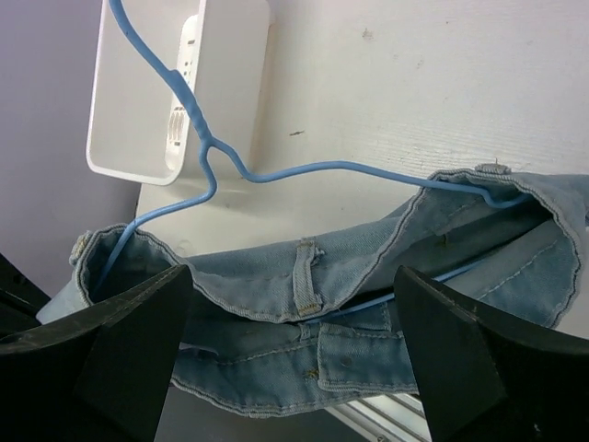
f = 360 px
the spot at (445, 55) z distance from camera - 447 millimeters
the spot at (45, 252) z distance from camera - 765 millimeters
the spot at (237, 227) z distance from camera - 651 millimeters
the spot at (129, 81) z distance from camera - 666 millimeters
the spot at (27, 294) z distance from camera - 254 millimeters
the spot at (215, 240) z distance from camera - 683 millimeters
